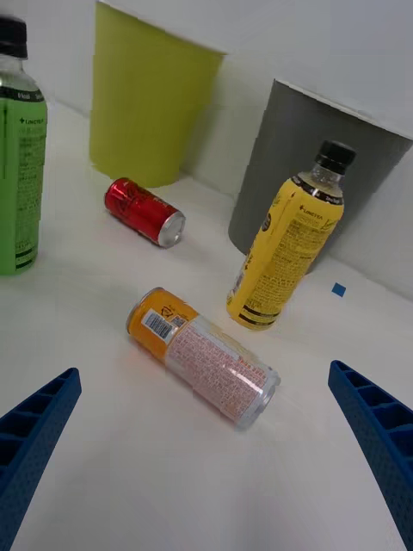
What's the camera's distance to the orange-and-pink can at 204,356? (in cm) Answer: 26.6 cm.
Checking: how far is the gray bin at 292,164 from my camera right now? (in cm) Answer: I'd say 41.6 cm.
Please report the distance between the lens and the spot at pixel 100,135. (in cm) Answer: Maybe 53.8 cm.
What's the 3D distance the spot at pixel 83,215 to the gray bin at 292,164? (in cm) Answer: 27.7 cm
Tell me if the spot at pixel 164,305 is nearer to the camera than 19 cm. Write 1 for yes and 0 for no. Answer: 0
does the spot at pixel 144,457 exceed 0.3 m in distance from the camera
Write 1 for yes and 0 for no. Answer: 0
